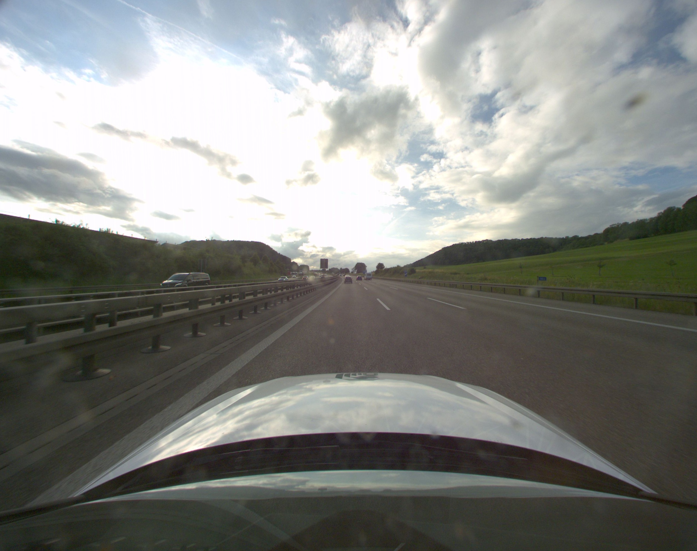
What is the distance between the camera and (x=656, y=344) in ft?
18.1

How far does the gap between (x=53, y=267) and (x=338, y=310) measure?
29978mm

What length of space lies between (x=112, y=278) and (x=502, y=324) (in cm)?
3782

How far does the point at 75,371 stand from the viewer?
12.7ft

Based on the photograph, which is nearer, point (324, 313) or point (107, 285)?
point (324, 313)

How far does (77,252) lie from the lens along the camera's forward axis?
25554 mm

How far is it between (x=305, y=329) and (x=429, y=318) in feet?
14.2

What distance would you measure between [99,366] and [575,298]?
2039 centimetres

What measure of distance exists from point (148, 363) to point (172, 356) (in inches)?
15.0

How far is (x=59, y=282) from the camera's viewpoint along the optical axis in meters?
23.4

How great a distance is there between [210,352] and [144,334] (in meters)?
1.17

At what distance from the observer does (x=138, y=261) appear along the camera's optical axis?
1263 inches

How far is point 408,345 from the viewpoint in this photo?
18.7 feet

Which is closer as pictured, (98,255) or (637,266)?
(98,255)

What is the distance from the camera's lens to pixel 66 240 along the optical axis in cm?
2501

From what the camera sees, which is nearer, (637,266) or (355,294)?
(355,294)

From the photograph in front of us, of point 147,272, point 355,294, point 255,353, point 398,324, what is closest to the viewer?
point 255,353

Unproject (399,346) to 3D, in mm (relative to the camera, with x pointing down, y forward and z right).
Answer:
(1514, 5500, 966)

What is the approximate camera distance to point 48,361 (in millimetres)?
3069

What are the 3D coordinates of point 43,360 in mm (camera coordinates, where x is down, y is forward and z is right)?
(983, 2986, -3553)

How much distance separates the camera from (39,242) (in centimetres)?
2230

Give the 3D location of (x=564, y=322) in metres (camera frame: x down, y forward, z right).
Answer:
(1.46, 8.02, 6.50)

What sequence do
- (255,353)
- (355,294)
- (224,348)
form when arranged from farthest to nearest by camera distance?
1. (355,294)
2. (224,348)
3. (255,353)
